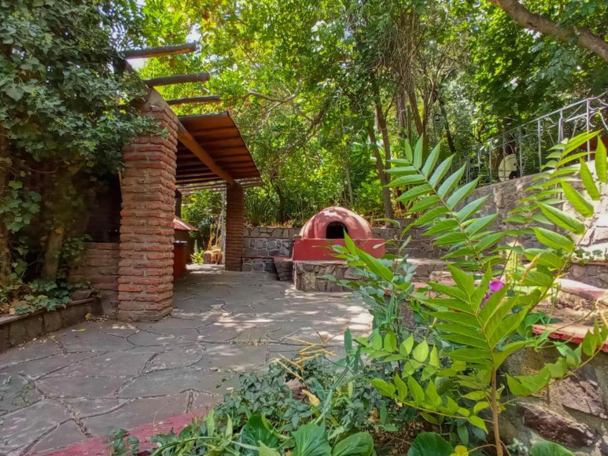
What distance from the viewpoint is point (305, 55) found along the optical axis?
7.24m

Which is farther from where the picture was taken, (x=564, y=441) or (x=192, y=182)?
(x=192, y=182)

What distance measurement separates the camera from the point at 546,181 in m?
0.79

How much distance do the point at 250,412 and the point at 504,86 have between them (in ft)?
28.6

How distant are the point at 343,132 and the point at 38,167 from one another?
6.23m

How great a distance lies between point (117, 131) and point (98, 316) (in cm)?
214

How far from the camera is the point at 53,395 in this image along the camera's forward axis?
6.94 ft

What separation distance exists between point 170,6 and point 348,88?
176 inches

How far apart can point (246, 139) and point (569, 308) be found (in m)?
8.17

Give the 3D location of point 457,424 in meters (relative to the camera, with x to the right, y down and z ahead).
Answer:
(0.46, 0.58, 0.98)

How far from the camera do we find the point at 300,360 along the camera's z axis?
151 centimetres

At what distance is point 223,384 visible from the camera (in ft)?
7.32

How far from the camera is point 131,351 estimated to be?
2.90 metres

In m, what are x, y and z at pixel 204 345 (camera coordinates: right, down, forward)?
(-0.88, 1.05, 3.04)

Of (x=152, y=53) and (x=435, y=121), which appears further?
(x=435, y=121)

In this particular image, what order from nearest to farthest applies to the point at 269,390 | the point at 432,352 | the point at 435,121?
the point at 432,352 < the point at 269,390 < the point at 435,121

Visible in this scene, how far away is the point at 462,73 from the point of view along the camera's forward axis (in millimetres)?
9714

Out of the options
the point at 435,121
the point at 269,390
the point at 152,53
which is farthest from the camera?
the point at 435,121

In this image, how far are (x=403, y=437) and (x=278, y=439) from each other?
47cm

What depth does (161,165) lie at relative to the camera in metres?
3.91

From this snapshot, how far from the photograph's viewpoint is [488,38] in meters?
7.53

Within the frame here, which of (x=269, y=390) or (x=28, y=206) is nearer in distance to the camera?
(x=269, y=390)

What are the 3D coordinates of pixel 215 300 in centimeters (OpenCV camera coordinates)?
(-131, 108, 508)
